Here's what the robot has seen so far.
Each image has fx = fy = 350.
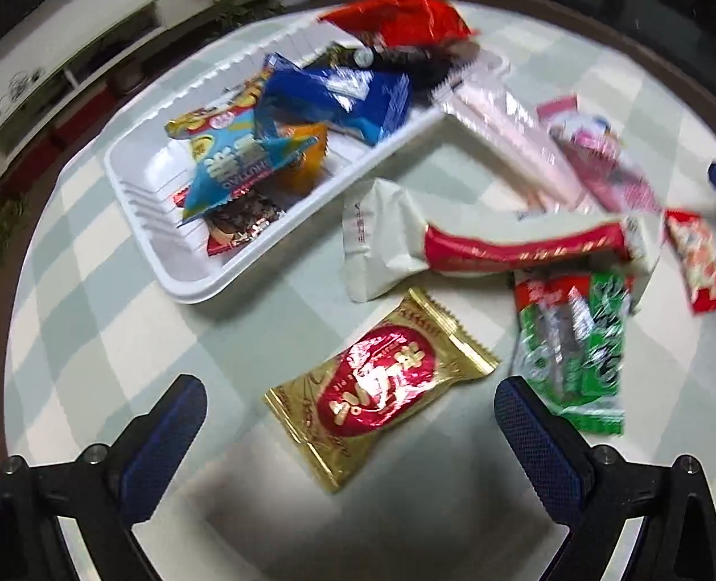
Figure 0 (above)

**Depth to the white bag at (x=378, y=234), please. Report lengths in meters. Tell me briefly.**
Roughly 0.146 metres.

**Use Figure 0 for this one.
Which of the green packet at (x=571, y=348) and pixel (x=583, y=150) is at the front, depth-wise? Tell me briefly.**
The green packet at (x=571, y=348) is nearer the lens.

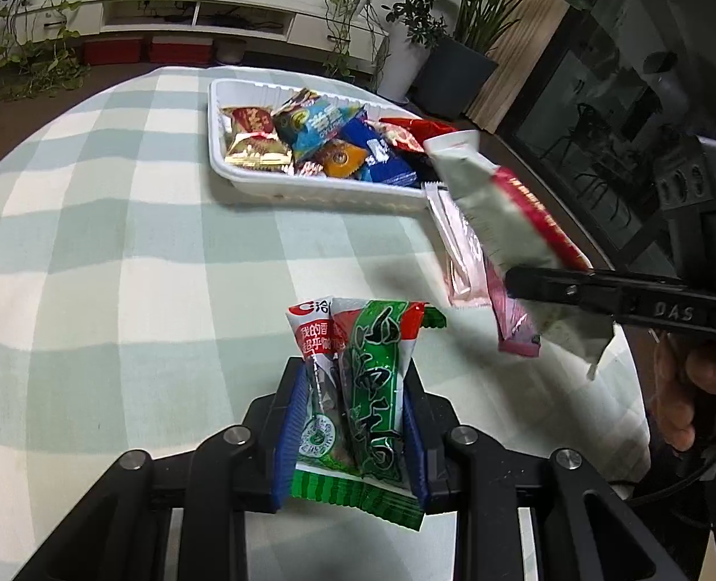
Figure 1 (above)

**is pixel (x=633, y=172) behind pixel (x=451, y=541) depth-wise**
yep

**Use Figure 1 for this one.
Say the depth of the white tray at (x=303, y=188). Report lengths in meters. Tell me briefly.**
The camera is 0.262 metres from the white tray at (x=303, y=188).

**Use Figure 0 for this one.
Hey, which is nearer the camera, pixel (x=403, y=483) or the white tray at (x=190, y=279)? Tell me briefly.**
It's pixel (x=403, y=483).

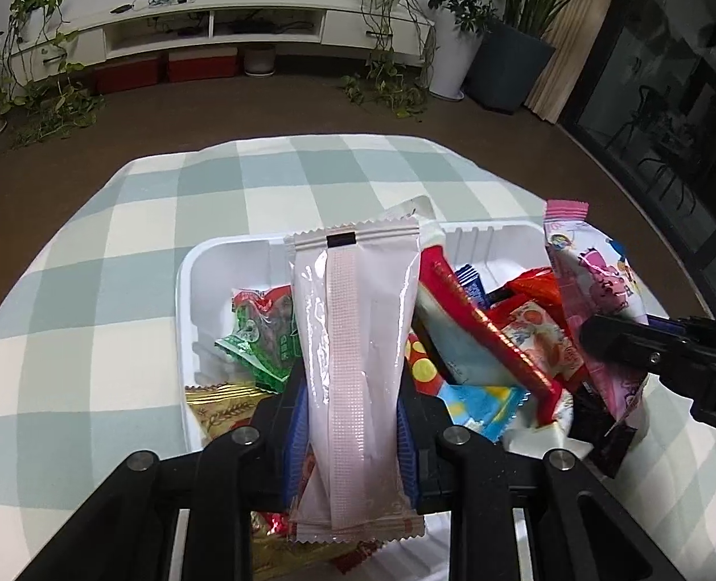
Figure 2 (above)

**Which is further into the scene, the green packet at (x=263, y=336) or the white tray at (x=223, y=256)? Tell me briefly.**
That's the white tray.

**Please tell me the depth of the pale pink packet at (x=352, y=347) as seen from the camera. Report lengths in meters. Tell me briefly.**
It's 0.106 metres away.

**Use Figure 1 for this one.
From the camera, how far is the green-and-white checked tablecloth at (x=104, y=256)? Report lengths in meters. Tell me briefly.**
Close to 0.180 metres.

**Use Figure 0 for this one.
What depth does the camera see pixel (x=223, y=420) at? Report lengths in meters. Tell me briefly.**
0.142 metres from the camera.

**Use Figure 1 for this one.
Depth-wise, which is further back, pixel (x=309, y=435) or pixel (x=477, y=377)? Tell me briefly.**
That would be pixel (x=477, y=377).

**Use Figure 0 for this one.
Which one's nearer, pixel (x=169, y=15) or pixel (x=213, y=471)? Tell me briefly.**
Should be pixel (x=213, y=471).

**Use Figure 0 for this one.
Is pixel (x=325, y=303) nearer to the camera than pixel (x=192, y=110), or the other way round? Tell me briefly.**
Pixel (x=325, y=303) is closer to the camera.

